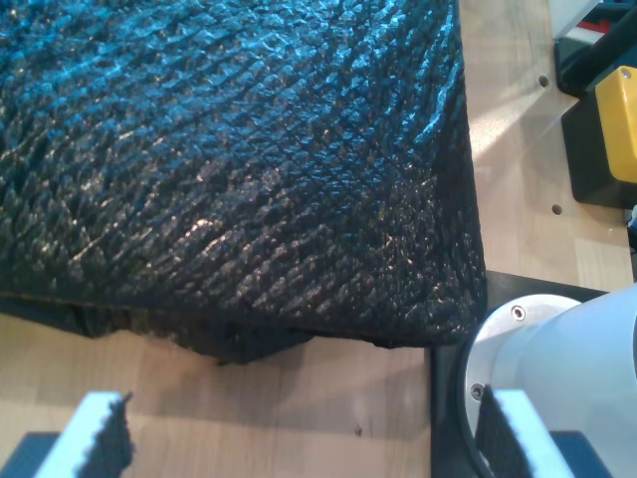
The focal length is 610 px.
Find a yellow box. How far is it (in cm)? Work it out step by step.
Position in the image: (618, 110)
Endpoints: (616, 70), (616, 178)
Size in the image = 178 - 70 = 108 px
Real size ≈ 6.6 cm
Distance = focal length · real size / size in the image = 610 · 6.6 / 108 = 37.3 cm
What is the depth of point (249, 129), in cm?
24.4
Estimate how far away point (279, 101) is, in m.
0.254
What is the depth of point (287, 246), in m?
0.230
